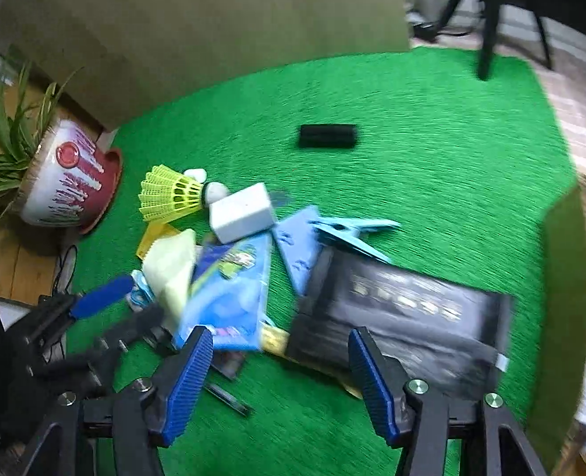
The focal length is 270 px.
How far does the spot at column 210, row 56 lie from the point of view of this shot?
294 millimetres.

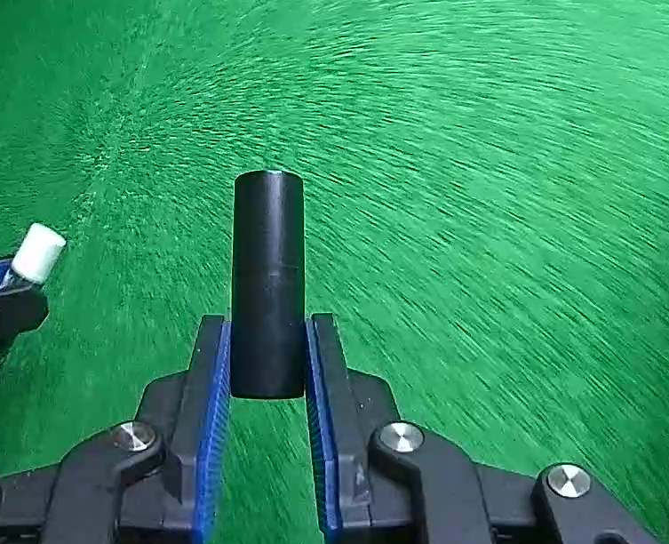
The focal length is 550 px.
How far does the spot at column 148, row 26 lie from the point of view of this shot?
293 millimetres.

